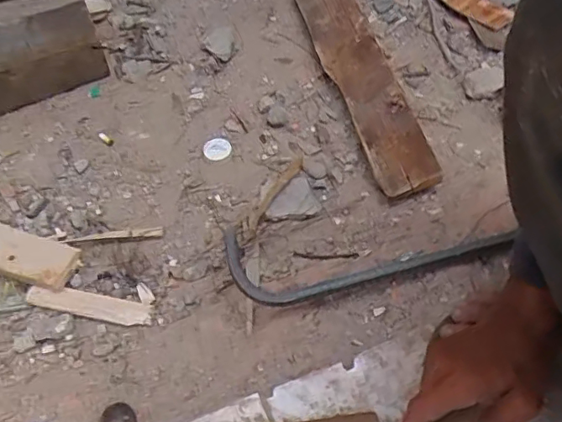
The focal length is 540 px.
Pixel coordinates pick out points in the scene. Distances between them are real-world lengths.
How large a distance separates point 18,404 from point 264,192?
377 millimetres

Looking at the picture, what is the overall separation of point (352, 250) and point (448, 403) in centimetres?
24.9

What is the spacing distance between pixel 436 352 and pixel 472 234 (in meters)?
0.201

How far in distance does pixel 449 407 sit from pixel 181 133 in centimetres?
52.6

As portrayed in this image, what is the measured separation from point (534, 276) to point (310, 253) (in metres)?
0.263

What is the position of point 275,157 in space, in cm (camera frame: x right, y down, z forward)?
(-0.7, -7.4, 74.6)

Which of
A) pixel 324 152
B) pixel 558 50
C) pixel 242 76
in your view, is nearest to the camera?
pixel 558 50

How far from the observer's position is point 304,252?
65.2 cm

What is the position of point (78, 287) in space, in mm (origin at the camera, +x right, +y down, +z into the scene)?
(-246, 93, 641)

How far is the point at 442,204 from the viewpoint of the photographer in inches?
26.70

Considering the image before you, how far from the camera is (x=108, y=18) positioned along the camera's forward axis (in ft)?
3.022

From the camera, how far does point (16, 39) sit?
2.547ft

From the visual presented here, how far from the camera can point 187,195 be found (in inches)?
28.52

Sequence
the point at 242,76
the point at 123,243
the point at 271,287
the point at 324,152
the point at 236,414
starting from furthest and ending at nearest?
the point at 242,76 → the point at 324,152 → the point at 123,243 → the point at 271,287 → the point at 236,414

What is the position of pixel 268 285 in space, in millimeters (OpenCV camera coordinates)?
(-15, 85, 617)

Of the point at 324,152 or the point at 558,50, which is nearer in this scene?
the point at 558,50

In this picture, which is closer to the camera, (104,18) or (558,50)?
(558,50)

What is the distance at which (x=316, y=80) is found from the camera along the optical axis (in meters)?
0.835

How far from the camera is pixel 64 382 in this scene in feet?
1.821

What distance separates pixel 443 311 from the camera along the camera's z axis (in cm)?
56.2

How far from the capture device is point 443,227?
2.082 ft

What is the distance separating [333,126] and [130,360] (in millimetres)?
420

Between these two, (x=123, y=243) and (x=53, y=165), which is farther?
(x=53, y=165)
